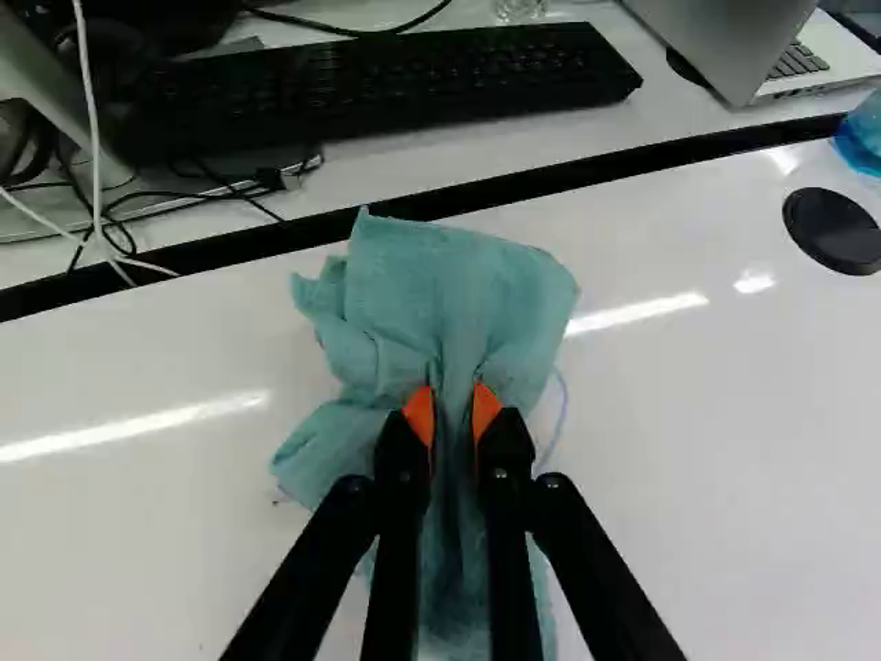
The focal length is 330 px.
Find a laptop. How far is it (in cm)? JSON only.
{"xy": [757, 48], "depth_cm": 26.3}
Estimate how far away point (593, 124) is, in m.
0.300
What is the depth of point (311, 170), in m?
0.280
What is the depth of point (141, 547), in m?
0.185
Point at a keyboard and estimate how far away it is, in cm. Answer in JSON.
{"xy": [332, 90], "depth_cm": 26.8}
